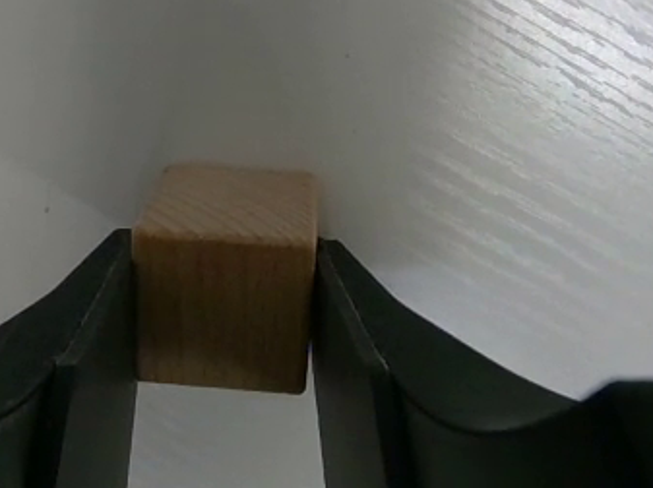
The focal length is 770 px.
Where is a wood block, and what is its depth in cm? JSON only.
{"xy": [223, 233], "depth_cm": 12.3}
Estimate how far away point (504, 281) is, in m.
0.147
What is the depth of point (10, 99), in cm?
15.0
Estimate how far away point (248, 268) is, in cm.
12.4
